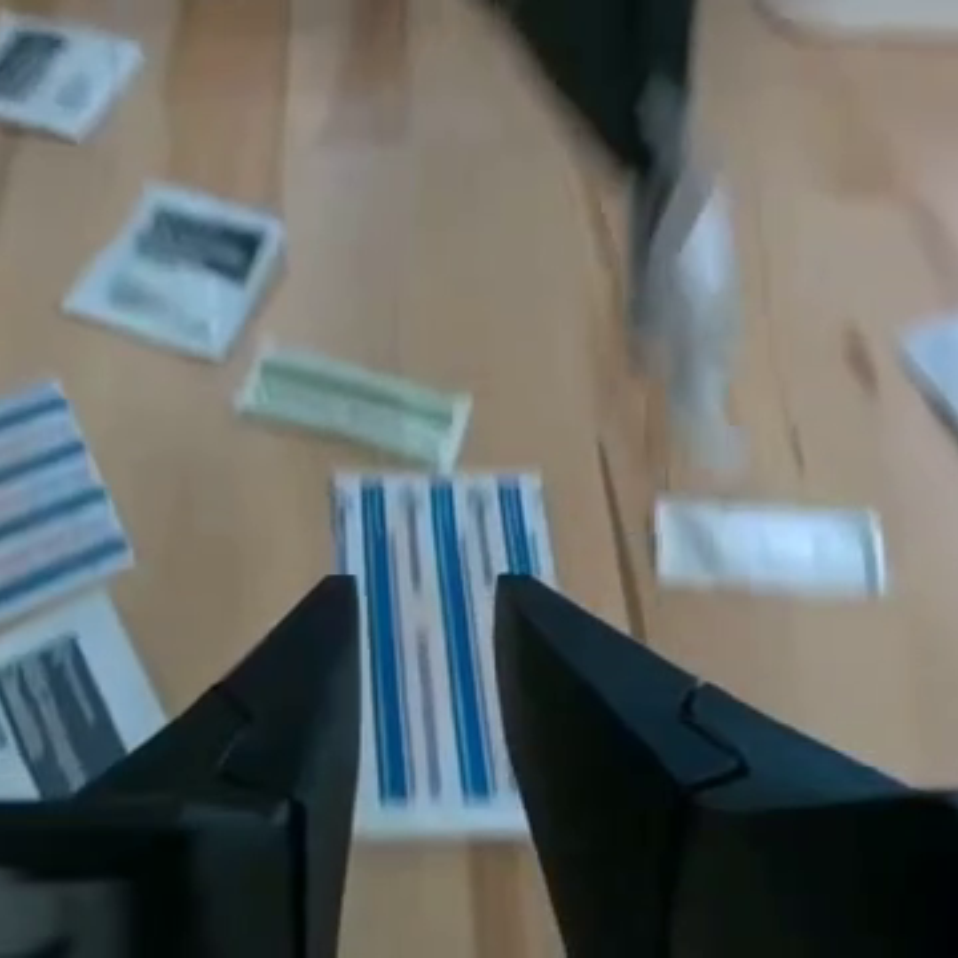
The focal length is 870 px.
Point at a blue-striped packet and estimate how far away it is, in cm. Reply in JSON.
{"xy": [14, 536], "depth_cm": 21.2}
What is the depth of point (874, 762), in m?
0.196
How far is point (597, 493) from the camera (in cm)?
22.7
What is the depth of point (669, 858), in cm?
6.2
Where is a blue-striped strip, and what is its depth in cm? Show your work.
Location: (448, 541)
Opposite edges: (441, 479), (479, 799)
Span in pixels = sqrt((479 - 441)^2 + (799 - 479)^2) = 322 px
True span ≈ 7.9 cm
Depth = focal length * true span / span in pixels = 870 * 7.9 / 322 = 21.3 cm
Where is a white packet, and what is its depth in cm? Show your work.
Location: (174, 283)
Opposite edges: (112, 244), (261, 295)
Span in pixels = sqrt((261 - 112)^2 + (295 - 244)^2) = 157 px
True span ≈ 4.9 cm
Depth = focal length * true span / span in pixels = 870 * 4.9 / 157 = 27.2 cm
